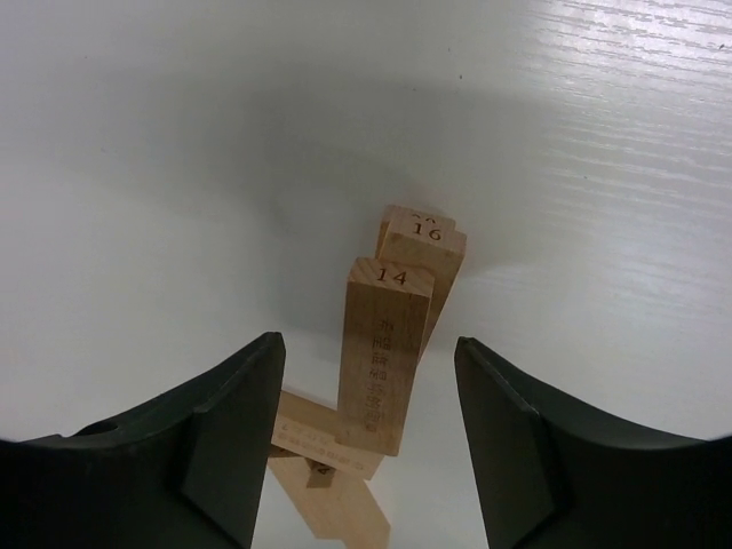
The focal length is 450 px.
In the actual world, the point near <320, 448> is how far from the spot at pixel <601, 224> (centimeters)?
approximately 16.1 cm
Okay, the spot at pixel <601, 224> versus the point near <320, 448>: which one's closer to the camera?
the spot at pixel <601, 224>
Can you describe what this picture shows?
Two black gripper fingers reach toward several small wooden pieces, some marked with numbers such as 14 and 16, on a pale surface.
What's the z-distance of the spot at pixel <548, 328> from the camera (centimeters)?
approximately 17.4 cm
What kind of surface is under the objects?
They are on a pale, whitish surface with a faint wood-grain texture.
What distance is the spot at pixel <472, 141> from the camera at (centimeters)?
approximately 14.3 cm
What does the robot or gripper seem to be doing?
It seems to be moving in to grasp one of the numbered wooden blocks between its open fingers.
